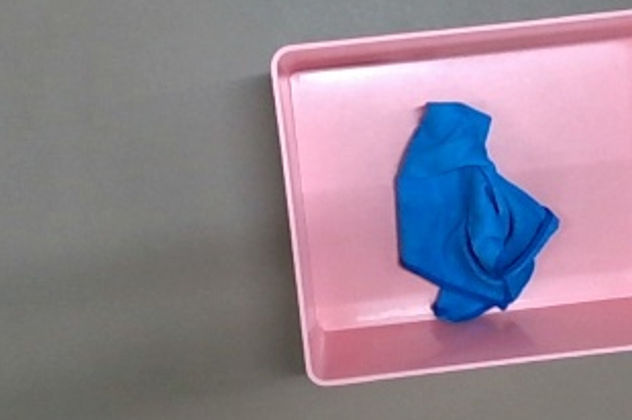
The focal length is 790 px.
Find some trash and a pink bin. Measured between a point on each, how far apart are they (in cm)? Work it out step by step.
Trash: at (469, 211), depth ≈ 60.6 cm
Pink bin: at (512, 357), depth ≈ 57.0 cm
Offset in the image plane ≈ 10.9 cm
Depth offset = 60.6 − 57.0 = 3.6 cm
Straight-line distance = √(offset in the image plane² + depth offset²) = √(10.9² + 3.6²) = 11.5 cm
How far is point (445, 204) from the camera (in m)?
0.620
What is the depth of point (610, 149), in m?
0.642
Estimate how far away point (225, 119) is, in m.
0.633
